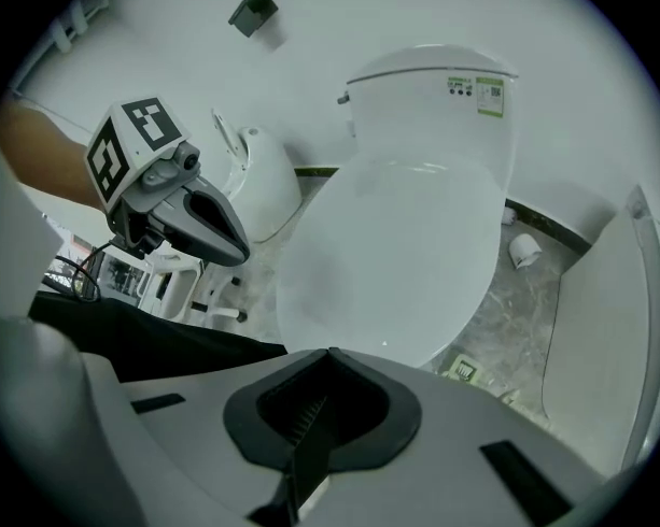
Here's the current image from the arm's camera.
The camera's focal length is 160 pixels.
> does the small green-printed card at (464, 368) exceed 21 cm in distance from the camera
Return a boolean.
true
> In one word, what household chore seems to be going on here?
Cleaning
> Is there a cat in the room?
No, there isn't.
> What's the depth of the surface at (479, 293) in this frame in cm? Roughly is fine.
Looks like 16 cm.
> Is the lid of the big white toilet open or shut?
Shut
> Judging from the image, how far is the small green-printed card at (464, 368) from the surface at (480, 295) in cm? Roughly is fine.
Roughly 39 cm in a straight line.
